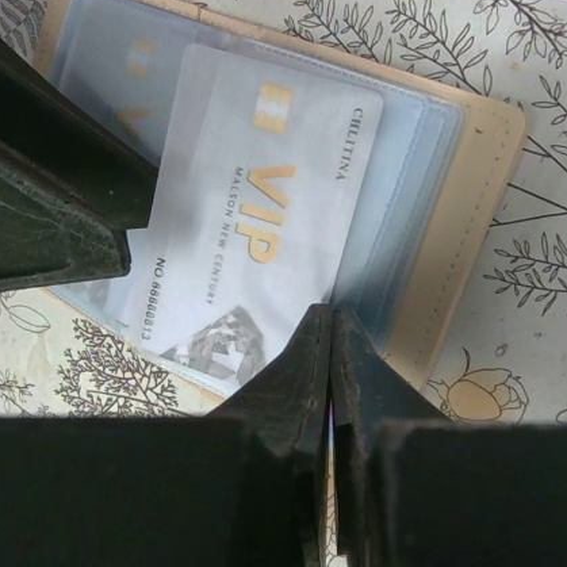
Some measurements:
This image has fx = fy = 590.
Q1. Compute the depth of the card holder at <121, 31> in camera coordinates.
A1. 17.6 centimetres

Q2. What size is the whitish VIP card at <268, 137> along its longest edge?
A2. 8.6 centimetres

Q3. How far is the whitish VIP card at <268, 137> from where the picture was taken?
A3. 15.3 centimetres

